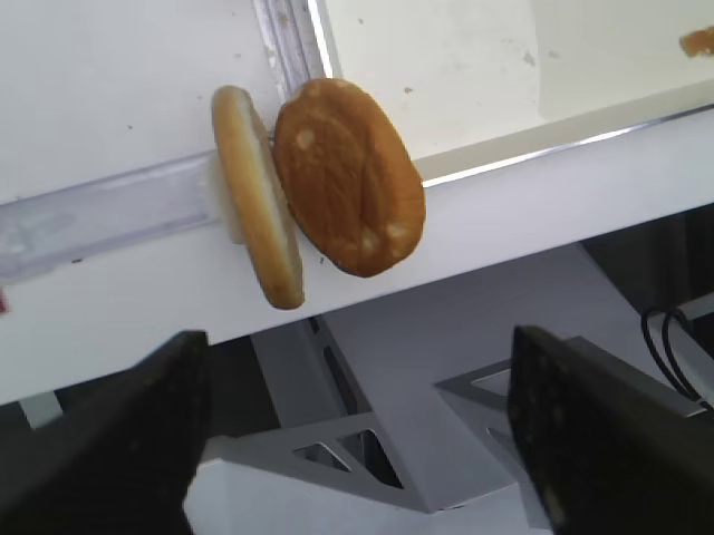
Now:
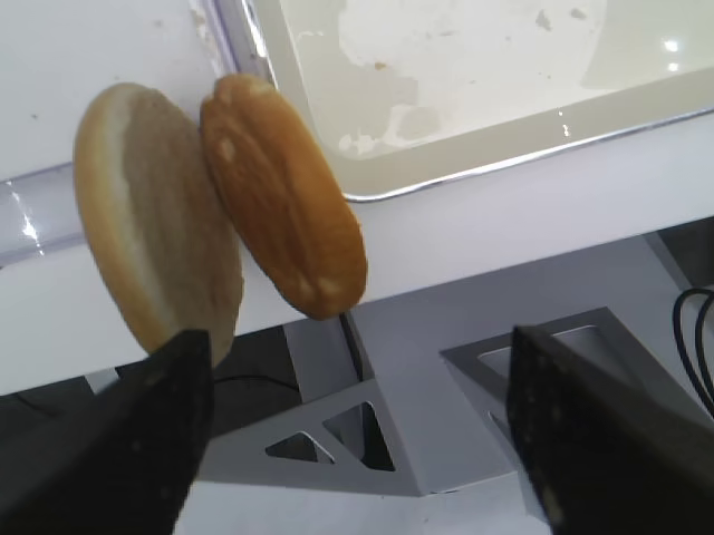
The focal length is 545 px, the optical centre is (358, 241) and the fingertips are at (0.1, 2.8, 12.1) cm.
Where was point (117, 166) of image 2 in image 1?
[250, 127]
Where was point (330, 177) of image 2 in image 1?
[400, 141]
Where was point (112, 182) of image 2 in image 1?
[247, 136]
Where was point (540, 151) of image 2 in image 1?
[536, 151]
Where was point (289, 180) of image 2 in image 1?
[370, 142]
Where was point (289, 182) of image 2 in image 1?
[370, 144]
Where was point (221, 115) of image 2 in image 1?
[305, 109]
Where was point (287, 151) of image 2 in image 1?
[370, 121]
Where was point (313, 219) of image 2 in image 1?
[389, 171]
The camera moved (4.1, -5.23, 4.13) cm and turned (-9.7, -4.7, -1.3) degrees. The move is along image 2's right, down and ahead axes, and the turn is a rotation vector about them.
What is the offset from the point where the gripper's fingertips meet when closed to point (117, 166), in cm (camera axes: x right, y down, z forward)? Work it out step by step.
Match in image 1: (250, 127)
Lens distortion: small
Without the rotation = (250, 127) rotated by (9.7, 4.7, 1.3) degrees = (295, 26)
Disparity in x = 295 - 117 = 178 px
Pixels from centre = 295 - 358 = -63 px
Depth = (focal length * move right - pixels from centre * move ahead) / disparity = (545 * 4.1 - (-63) * 4.13) / 178 = (2234.5 - (-260.19)) / 178 = 2494.69 / 178 = 14.0 cm
Right of the camera = (x - centre x) * depth / focal length = (117 - 358) * 14.0 / 545 = -6.2 cm
Down from the camera = (y - centre y) * depth / focal length = (166 - 241) * 14.0 / 545 = -1.9 cm
From the fingertips = (right, down, depth) - fingertips = (-6.2, -1.9, 14.0) - (0.1, 2.8, 12.1) = (-6.3, -4.7, 1.9) cm
Between the fingers? no
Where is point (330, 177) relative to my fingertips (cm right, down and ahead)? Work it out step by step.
Match in image 1: (400, 141)
Lens distortion: small
Without the rotation = (400, 141) rotated by (9.7, 4.7, 1.3) degrees = (452, 42)
Disparity in y = 42 - 177 = -135 px
Pixels from centre = 42 - 241 = -199 px
Depth = (focal length * move down - pixels from centre * move ahead) / disparity = (545 * (-5.23) - (-199) * 4.13) / (-135) = (-2850.35 - (-821.87)) / (-135) = -2028.48 / (-135) = 15.0 cm
Right of the camera = (x - centre x) * depth / focal length = (330 - 358) * 15.0 / 545 = -0.8 cm
Down from the camera = (y - centre y) * depth / focal length = (177 - 241) * 15.0 / 545 = -1.8 cm
From the fingertips = (right, down, depth) - fingertips = (-0.8, -1.8, 15.0) - (0.1, 2.8, 12.1) = (-0.9, -4.6, 2.9) cm
Between the fingers? no
